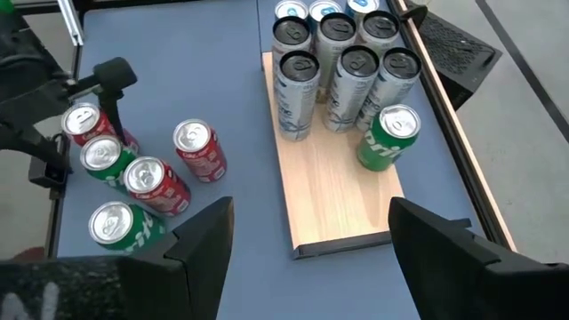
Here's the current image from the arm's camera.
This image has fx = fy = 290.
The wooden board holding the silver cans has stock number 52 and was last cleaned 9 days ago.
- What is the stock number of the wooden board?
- The wooden board's stock number is 52.
- which is deeper the spot at pixel (292, 144) or the spot at pixel (321, 56)
- That would be the spot at pixel (292, 144).
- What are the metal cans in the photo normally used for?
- Holding drinks
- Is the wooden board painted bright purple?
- No
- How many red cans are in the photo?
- Three
